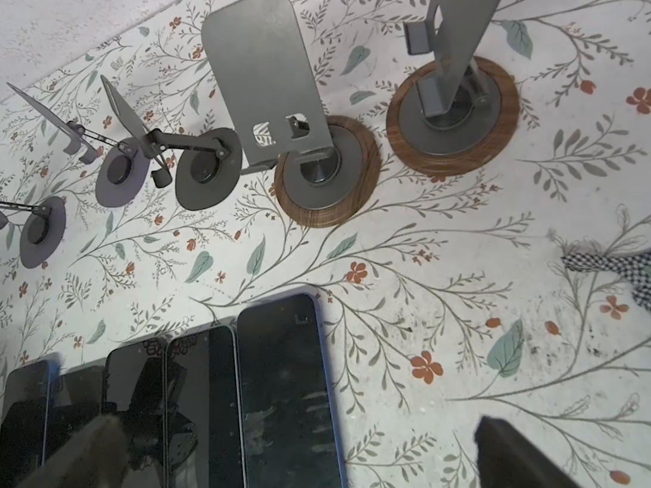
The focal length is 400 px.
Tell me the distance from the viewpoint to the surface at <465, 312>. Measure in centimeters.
27 centimeters
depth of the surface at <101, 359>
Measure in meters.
0.38 meters
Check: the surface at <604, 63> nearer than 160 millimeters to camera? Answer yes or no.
no
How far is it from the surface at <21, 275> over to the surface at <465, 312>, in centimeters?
50 centimeters
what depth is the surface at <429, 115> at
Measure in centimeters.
24 centimeters
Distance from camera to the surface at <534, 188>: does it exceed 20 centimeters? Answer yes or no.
yes
